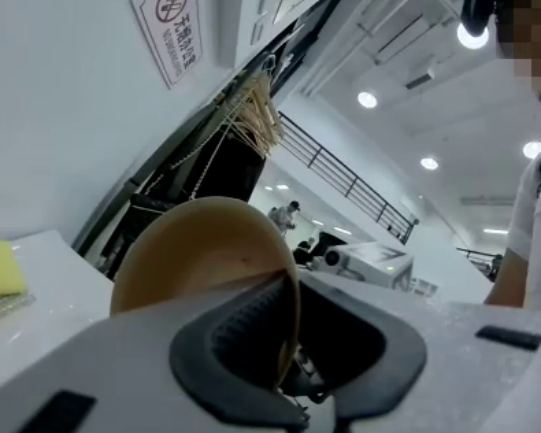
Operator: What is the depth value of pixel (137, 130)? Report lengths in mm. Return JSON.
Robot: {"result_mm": 403}
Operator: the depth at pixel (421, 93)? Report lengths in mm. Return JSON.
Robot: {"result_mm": 3820}
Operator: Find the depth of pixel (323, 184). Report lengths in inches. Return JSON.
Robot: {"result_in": 264.8}
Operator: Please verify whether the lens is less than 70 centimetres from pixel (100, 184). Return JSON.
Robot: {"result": true}
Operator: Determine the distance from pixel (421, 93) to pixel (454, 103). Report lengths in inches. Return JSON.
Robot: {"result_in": 35.2}
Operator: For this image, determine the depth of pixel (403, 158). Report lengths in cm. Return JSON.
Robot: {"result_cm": 583.5}
